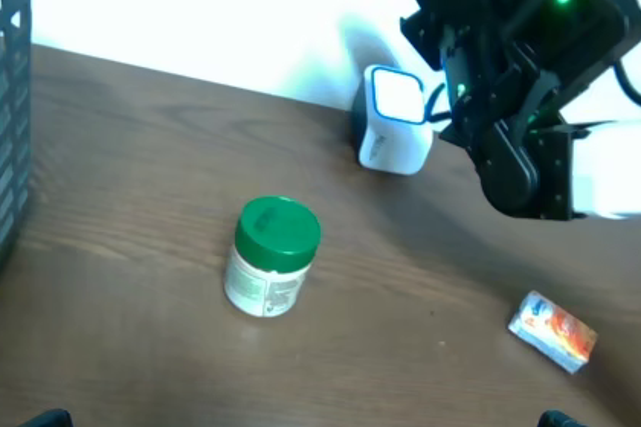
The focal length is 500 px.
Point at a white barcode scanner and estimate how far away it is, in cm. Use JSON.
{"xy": [389, 124], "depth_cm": 58.8}
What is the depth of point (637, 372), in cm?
51.2
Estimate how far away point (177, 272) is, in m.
0.435
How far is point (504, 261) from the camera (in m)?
0.578
